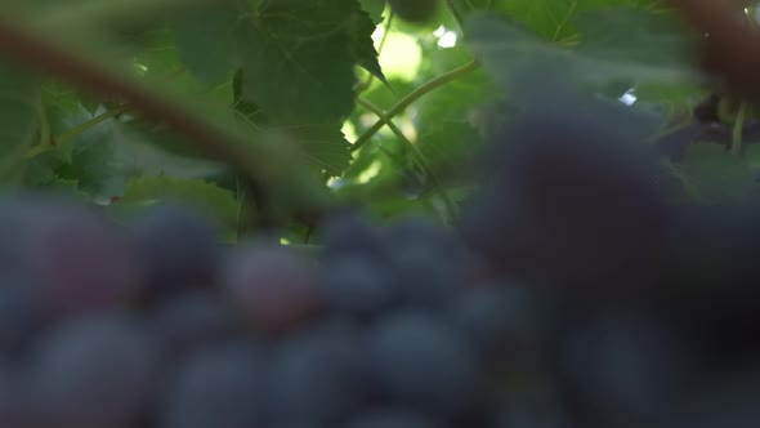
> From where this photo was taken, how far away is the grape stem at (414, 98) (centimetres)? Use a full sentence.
In this image, the depth of the grape stem at (414, 98) is roughly 64.9 centimetres.
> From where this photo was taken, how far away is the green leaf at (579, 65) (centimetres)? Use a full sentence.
In this image, the depth of the green leaf at (579, 65) is roughly 38.7 centimetres.
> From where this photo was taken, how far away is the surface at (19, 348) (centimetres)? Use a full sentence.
In this image, the depth of the surface at (19, 348) is roughly 29.3 centimetres.
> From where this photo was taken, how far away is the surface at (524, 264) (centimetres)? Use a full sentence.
In this image, the depth of the surface at (524, 264) is roughly 28.0 centimetres.
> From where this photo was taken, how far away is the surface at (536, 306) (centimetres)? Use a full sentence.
In this image, the depth of the surface at (536, 306) is roughly 27.9 centimetres.
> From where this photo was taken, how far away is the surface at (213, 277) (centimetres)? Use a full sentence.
In this image, the depth of the surface at (213, 277) is roughly 30.9 centimetres.
